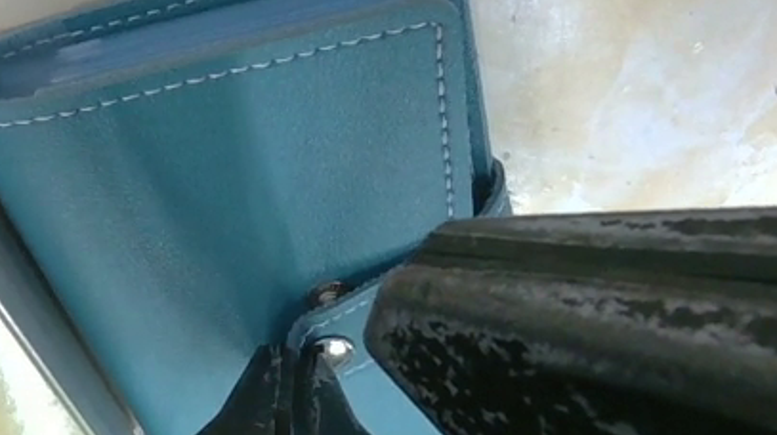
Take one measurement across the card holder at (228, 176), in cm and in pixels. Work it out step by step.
Real size ~ 7.4 cm
Opposite edges: (44, 270), (464, 13)
Size in pixels = sqrt((464 - 44)**2 + (270 - 13)**2) = 492 px
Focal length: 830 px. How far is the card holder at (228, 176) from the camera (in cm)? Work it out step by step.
Distance = focal length * real size / size in pixels = 830 * 7.4 / 492 = 12.5 cm
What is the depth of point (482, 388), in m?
0.065
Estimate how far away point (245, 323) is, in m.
0.142
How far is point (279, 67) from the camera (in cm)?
11.2
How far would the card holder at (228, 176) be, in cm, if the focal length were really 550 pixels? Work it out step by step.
Distance = focal length * real size / size in pixels = 550 * 7.4 / 492 = 8.3 cm
